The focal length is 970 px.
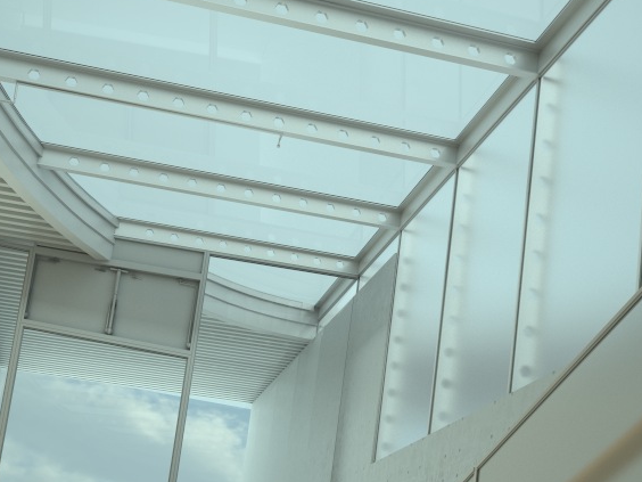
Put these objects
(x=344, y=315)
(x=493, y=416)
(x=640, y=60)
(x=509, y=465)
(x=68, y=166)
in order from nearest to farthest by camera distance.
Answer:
1. (x=509, y=465)
2. (x=640, y=60)
3. (x=493, y=416)
4. (x=68, y=166)
5. (x=344, y=315)

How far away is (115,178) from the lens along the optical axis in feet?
34.6

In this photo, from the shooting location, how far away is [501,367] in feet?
24.0

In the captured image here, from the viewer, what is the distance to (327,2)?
7.74 meters

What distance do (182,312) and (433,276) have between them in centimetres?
374

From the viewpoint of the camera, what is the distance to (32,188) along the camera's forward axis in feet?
33.7

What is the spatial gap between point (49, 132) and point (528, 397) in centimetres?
581

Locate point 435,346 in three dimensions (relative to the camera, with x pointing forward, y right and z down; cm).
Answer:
(898, 106, 96)

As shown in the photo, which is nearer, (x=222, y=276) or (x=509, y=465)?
(x=509, y=465)

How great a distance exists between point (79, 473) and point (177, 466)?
112 cm

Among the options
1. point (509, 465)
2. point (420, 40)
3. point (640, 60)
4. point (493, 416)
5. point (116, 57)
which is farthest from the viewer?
point (116, 57)

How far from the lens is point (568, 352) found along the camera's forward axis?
6258 mm

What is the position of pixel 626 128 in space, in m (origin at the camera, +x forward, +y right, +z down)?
(6.31, 1.90, -0.67)

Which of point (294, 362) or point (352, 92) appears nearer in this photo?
point (352, 92)

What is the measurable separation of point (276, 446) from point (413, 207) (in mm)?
3312

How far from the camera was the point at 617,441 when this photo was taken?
2318mm

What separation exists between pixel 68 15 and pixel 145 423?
492cm

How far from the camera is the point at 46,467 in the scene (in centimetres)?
1091

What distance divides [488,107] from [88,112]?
3710 millimetres

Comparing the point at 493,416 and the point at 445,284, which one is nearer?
the point at 493,416

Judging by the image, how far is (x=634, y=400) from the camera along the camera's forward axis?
2295 millimetres

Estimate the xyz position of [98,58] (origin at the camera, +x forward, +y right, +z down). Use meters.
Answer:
(8.79, -1.85, -1.45)

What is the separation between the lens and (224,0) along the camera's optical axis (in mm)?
7566
